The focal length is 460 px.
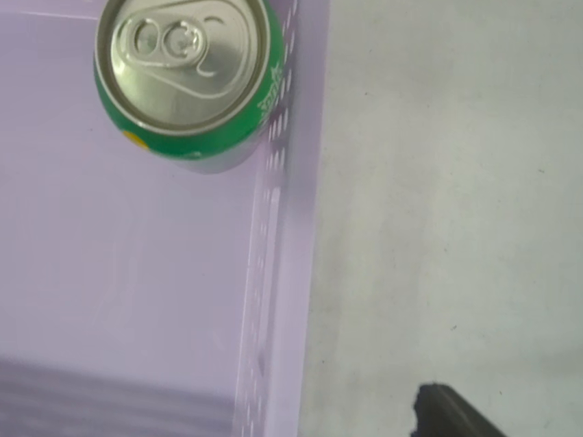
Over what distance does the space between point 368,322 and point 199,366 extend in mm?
90

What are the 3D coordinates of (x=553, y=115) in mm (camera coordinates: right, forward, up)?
(131, 265, 52)

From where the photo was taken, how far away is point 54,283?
238 mm

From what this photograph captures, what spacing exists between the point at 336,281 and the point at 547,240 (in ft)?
0.347

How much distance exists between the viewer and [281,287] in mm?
171

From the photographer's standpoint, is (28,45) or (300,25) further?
(28,45)

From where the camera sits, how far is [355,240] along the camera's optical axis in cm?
25.6

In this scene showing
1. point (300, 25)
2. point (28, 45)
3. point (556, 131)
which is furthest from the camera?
point (556, 131)

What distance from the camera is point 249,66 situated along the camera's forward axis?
13.6cm

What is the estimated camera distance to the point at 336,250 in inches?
10.03

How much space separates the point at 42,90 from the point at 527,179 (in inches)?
10.35

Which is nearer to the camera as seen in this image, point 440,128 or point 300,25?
point 300,25

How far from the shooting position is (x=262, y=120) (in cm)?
14.7

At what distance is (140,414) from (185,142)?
16.6 cm

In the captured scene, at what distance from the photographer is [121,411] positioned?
0.803 feet

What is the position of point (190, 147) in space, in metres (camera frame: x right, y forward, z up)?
(-0.032, 0.139, 0.021)

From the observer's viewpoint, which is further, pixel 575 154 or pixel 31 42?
pixel 575 154

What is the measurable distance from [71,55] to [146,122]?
14.3 cm

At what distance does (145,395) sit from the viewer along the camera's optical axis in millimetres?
246

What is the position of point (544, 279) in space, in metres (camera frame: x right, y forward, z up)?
(0.121, 0.266, -0.025)

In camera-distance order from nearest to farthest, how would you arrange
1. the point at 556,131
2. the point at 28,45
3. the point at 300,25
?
1. the point at 300,25
2. the point at 28,45
3. the point at 556,131

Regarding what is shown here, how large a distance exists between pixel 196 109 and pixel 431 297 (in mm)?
172

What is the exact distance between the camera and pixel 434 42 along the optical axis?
25.7cm
